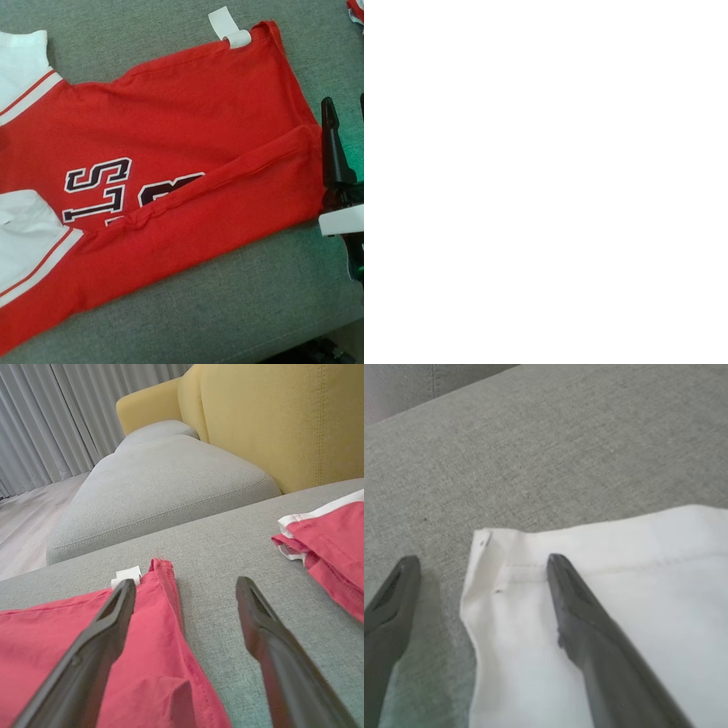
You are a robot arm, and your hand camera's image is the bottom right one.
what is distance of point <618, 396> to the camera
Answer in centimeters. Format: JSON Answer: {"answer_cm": 15.8}
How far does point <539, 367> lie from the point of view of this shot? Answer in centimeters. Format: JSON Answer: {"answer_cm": 17.7}
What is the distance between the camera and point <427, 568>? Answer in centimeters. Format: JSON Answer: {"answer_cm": 14.3}
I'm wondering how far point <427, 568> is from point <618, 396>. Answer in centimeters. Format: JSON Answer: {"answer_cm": 12.2}
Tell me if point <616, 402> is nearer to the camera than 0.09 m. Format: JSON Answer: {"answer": false}
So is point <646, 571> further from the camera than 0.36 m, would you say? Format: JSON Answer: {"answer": false}
